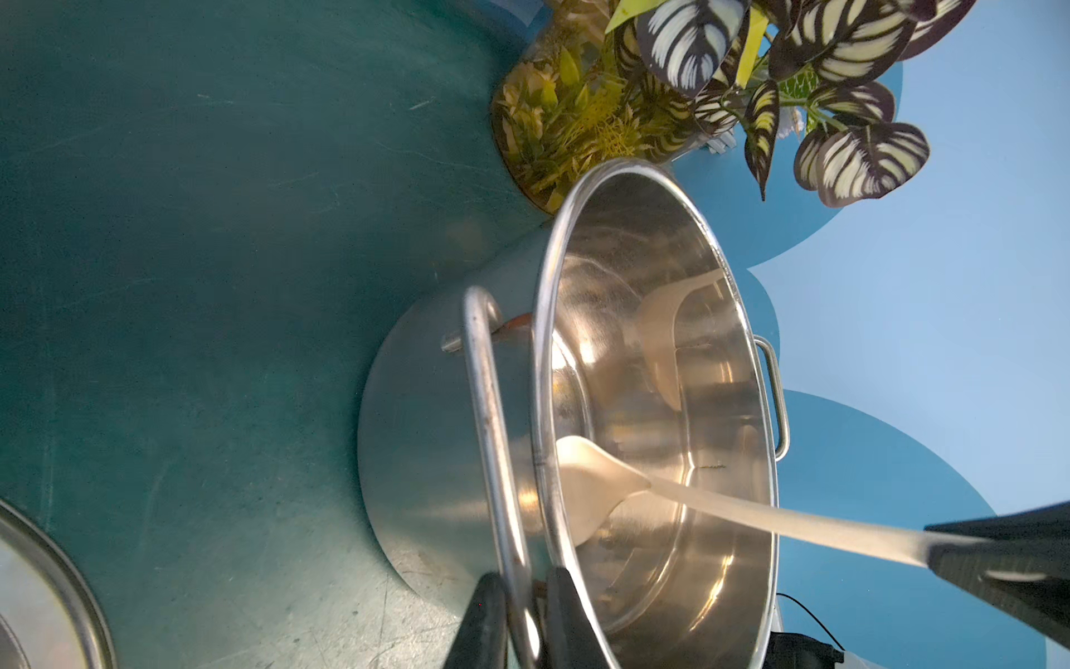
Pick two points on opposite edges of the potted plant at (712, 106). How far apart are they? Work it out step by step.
True span ≈ 29.3 cm
Opposite edges: (492, 106), (895, 106)
Span in pixels = 895 − 492 = 403 px
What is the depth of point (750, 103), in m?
0.250
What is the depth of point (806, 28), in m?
0.200
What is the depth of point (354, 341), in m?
0.237
